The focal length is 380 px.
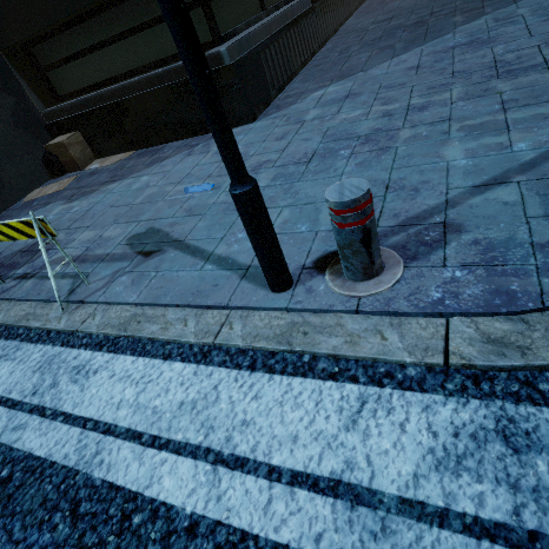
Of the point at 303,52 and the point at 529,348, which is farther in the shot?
the point at 303,52

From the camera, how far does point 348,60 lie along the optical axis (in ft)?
21.7

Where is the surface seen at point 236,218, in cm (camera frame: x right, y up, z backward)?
(-35, 49, -333)

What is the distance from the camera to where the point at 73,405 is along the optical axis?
7.25 ft

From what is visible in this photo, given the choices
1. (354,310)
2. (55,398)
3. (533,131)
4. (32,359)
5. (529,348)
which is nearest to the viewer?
(529,348)

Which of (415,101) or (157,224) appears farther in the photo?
(415,101)

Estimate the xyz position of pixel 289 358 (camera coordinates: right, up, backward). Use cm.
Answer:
(7, -45, -203)

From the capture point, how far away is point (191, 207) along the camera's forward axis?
3816 millimetres

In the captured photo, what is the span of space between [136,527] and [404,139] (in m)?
3.49

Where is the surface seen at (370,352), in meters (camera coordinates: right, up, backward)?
(0.46, -0.38, -1.85)

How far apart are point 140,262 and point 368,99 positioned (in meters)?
3.40

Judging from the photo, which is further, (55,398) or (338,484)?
(55,398)

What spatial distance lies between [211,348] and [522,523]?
161 cm

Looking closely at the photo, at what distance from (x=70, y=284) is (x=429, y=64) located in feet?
16.6

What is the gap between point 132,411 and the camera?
2.04 m

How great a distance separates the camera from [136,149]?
6452mm

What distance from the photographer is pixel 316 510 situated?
141 cm

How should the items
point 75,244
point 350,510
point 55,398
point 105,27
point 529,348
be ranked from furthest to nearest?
1. point 105,27
2. point 75,244
3. point 55,398
4. point 529,348
5. point 350,510

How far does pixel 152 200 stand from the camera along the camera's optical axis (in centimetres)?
432

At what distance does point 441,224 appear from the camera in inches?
94.5

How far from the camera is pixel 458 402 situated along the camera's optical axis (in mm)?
1594

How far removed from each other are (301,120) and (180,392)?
3952 mm

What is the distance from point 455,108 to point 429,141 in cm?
68
